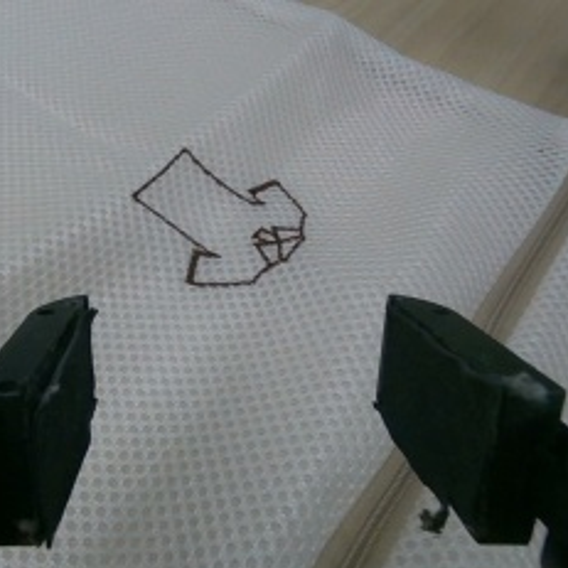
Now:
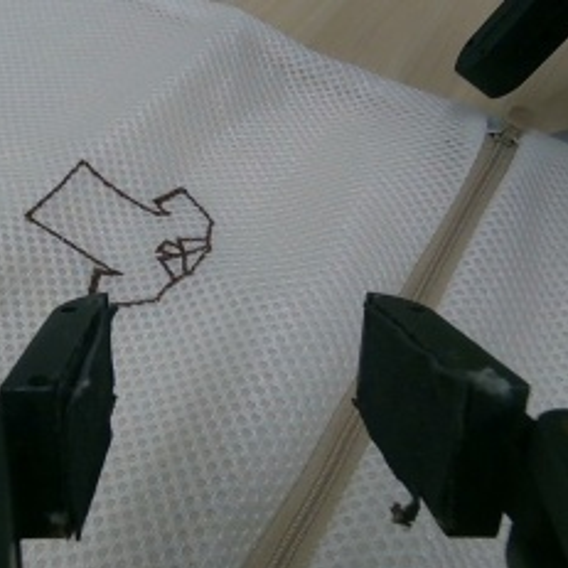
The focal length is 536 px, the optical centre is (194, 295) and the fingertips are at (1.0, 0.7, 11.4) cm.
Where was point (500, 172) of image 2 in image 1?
out of view
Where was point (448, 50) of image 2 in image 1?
[540, 62]
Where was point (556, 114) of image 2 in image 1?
out of view
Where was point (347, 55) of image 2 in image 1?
[438, 62]
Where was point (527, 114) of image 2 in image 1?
out of view
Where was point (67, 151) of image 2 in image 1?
[170, 139]
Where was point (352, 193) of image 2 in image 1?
[444, 194]
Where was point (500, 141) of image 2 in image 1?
out of view
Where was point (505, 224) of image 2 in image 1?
out of view
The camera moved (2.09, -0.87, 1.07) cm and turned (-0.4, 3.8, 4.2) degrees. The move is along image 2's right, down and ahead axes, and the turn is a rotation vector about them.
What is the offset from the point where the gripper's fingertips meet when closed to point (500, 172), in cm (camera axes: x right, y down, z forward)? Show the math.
Match in image 1: out of view, so can't triangulate
Depth by eye: about 22.3 cm
Right of the camera: about 12.9 cm
Down from the camera: about -5.1 cm
From the fingertips = (right, down, depth) - fingertips = (12.9, -5.1, 22.3) - (1.0, 0.7, 11.4) = (11.9, -5.8, 10.9) cm
Between the fingers? no
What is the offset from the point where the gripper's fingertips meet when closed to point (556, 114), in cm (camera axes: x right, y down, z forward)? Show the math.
Match in image 1: out of view, so can't triangulate
Depth by eye: about 26.1 cm
Right of the camera: about 17.9 cm
Down from the camera: about -8.9 cm
From the fingertips = (right, down, depth) - fingertips = (17.9, -8.9, 26.1) - (1.0, 0.7, 11.4) = (16.9, -9.6, 14.7) cm
Between the fingers? no
